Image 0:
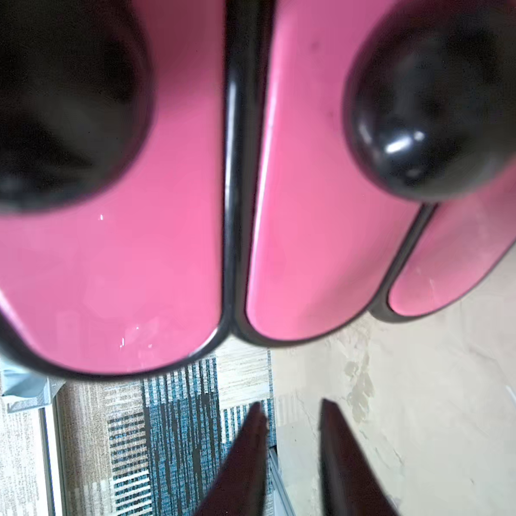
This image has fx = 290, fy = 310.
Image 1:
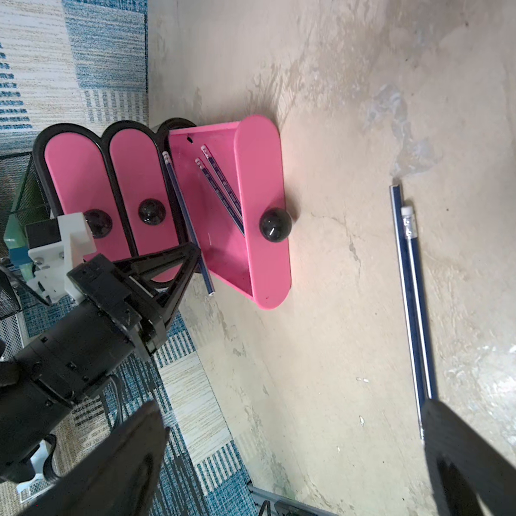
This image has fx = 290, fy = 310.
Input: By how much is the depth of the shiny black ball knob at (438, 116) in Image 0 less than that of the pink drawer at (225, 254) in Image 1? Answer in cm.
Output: 37.3
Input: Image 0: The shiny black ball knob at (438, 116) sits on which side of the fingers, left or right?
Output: right
